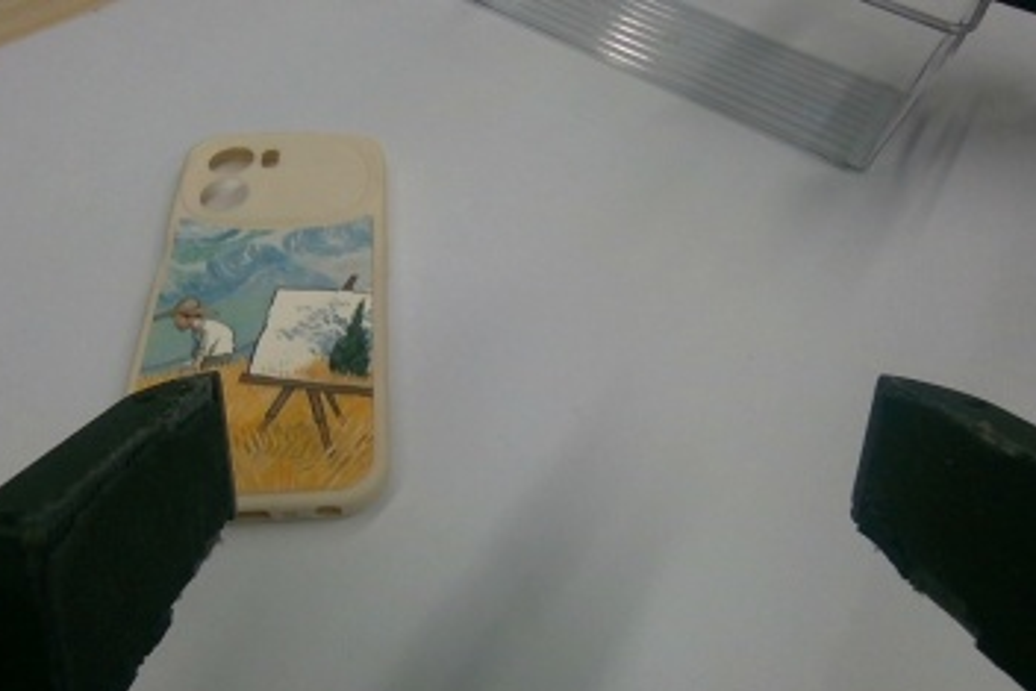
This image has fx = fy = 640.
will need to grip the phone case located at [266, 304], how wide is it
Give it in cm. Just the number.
8.1
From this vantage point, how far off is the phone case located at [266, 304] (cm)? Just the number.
22.6
